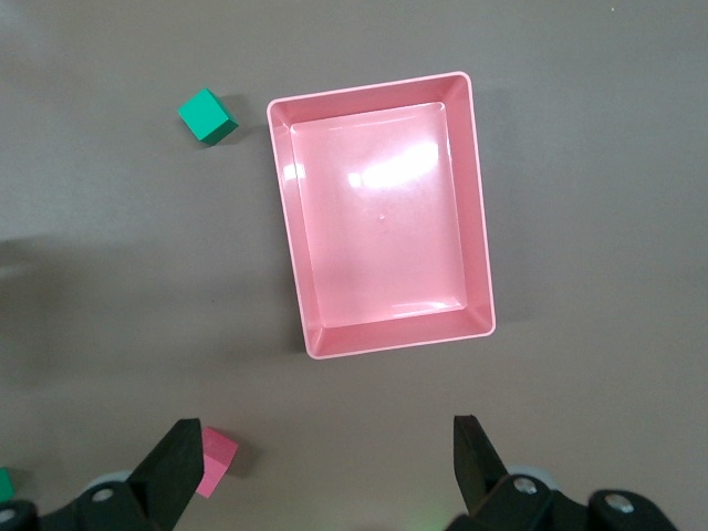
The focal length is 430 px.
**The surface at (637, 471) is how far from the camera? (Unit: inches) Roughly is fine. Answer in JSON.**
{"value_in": 26}

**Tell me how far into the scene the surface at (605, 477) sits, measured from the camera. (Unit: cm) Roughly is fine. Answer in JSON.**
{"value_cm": 67}

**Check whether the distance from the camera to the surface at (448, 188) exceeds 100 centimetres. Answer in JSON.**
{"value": false}

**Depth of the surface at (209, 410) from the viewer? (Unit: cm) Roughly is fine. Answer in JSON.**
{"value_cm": 66}

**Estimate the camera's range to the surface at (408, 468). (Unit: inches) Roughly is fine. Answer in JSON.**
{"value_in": 26}

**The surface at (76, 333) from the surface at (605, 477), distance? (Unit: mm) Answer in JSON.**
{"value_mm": 850}

